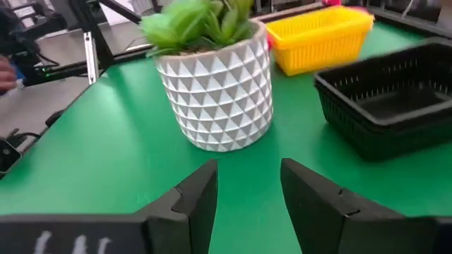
Q: my fingertips and the black basket at (385, 94): how far apart in mm? Answer in JSON.
A: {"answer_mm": 288}
Q: Would moving the gripper 59 millimetres in its pointing direction leave it still before the potted succulent at (209, 52)? Answer in JSON.
A: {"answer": true}
Q: left/right + up/down from the gripper's centerline to the potted succulent at (209, 52)
(in mm) Answer in JSON. Use signs: + is right and up.
A: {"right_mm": -27, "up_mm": 47}
